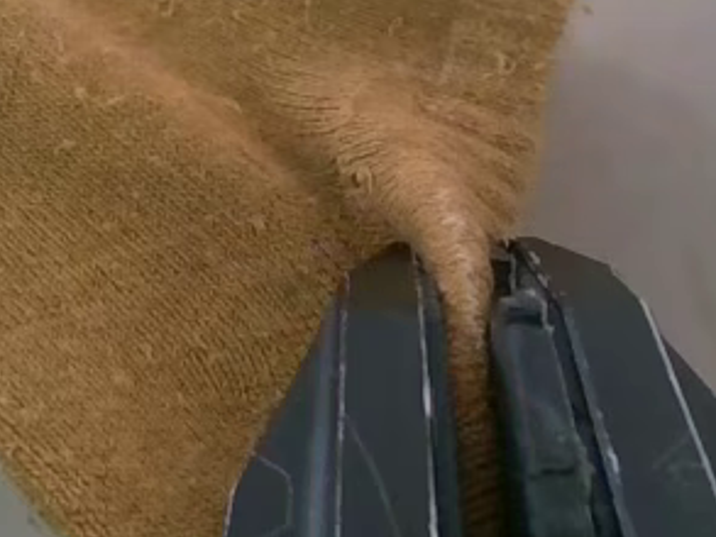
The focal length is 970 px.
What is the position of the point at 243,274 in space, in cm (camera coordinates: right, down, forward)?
(-1.2, 0.1, 10.0)

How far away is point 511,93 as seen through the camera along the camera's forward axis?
10.5 centimetres

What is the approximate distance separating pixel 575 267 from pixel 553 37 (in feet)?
0.12

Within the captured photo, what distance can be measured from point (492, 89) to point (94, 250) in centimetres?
4.7

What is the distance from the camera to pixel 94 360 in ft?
0.32

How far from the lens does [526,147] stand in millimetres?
103

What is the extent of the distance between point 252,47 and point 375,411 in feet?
0.19

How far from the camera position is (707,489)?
0.06m

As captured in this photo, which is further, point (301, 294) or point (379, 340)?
point (301, 294)

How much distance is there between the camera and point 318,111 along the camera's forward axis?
0.344 ft

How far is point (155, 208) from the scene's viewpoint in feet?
0.34

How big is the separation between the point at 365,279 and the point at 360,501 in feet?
0.09

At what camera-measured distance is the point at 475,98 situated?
0.344 ft

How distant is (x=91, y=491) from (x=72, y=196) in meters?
0.03

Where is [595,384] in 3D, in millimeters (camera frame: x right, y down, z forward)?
(17, 8, 68)

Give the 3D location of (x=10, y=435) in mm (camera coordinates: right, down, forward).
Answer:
(-33, 16, 95)

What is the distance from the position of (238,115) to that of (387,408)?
5.2 centimetres

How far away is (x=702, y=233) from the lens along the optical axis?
0.388 feet

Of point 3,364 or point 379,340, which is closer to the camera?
point 379,340

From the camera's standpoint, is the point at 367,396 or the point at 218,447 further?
the point at 218,447

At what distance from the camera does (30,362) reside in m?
0.10
